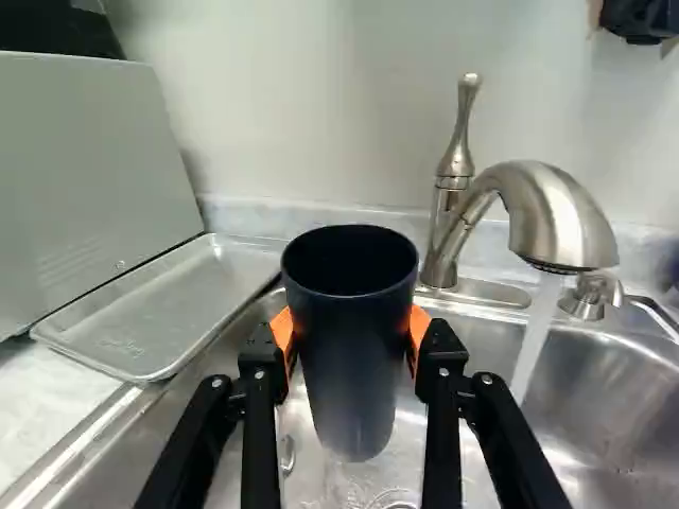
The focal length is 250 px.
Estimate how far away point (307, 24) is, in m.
0.370
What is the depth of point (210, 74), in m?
0.443
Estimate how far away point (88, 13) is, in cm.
32.9
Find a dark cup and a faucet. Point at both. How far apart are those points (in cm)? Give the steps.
Dark cup: at (350, 275), depth ≈ 19.0 cm
Faucet: at (559, 228), depth ≈ 13.7 cm
Gap in the image plane ≈ 11.7 cm
Depth gap = 19.0 − 13.7 = 5.3 cm
Straight-line distance = √(gap in the image plane² + depth gap²) = √(11.7² + 5.3²) = 12.8 cm
